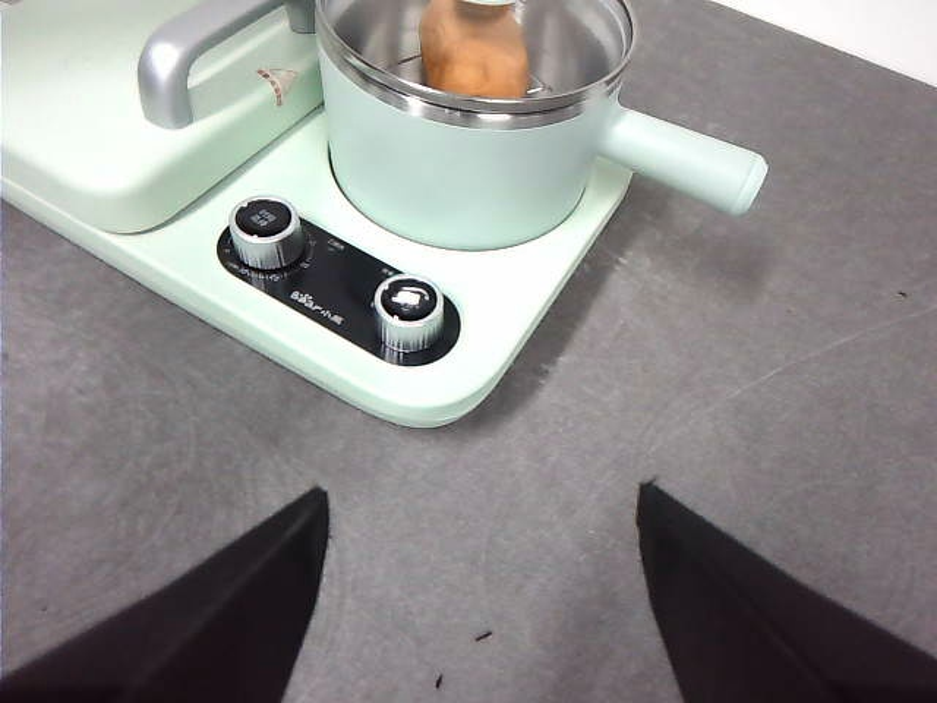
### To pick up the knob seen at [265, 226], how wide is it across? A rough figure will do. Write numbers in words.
three centimetres

